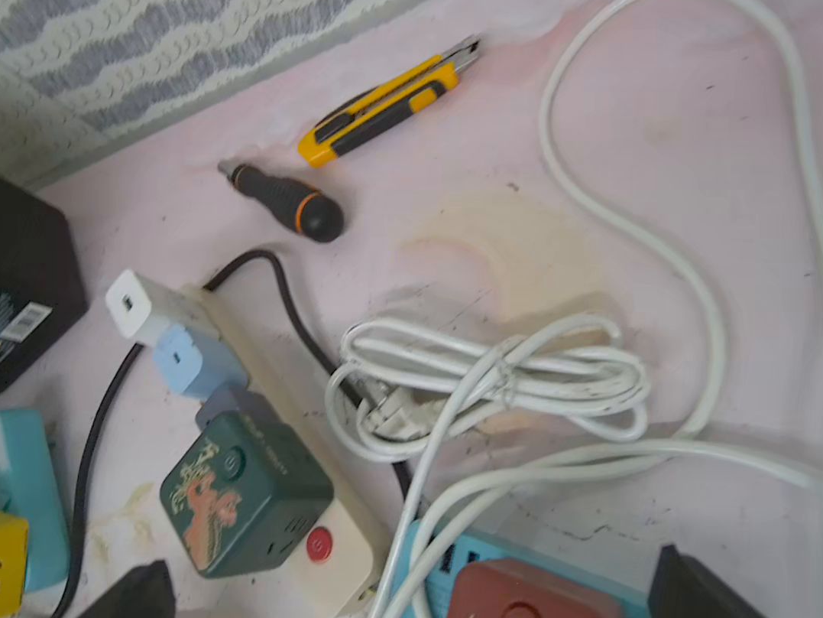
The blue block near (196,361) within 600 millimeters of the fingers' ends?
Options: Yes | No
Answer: Yes
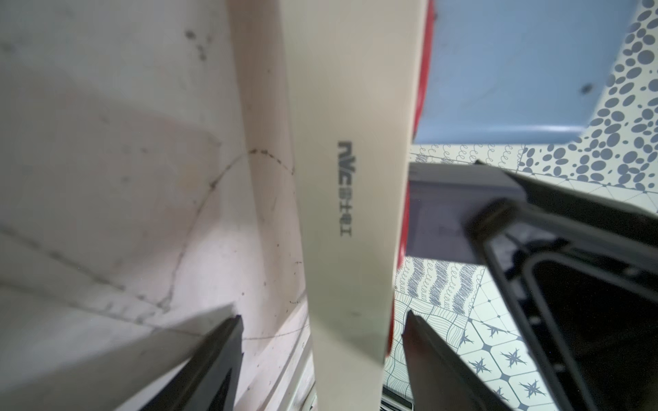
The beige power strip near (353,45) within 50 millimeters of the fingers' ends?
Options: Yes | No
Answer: No
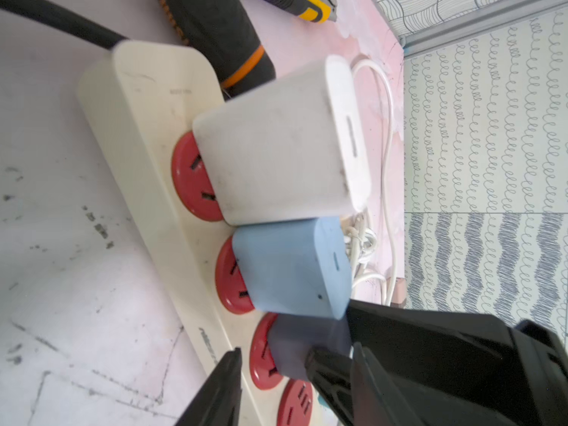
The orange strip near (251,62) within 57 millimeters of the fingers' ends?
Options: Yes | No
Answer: No
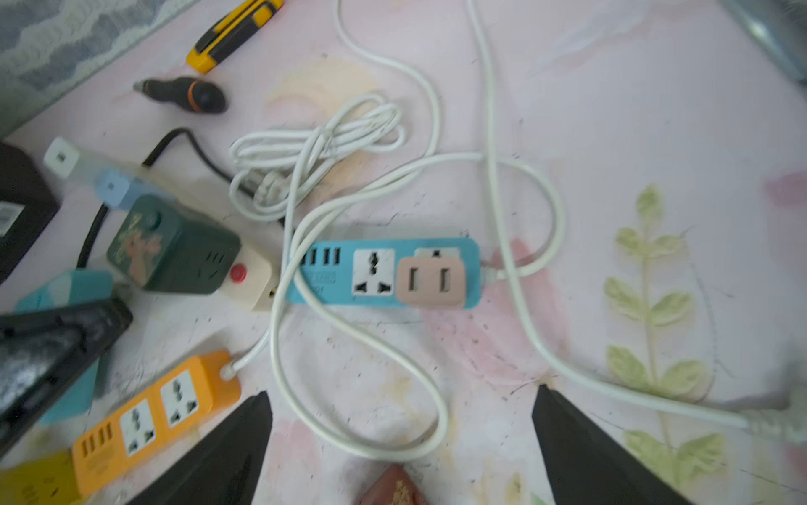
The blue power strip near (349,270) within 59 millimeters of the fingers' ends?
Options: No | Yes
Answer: No
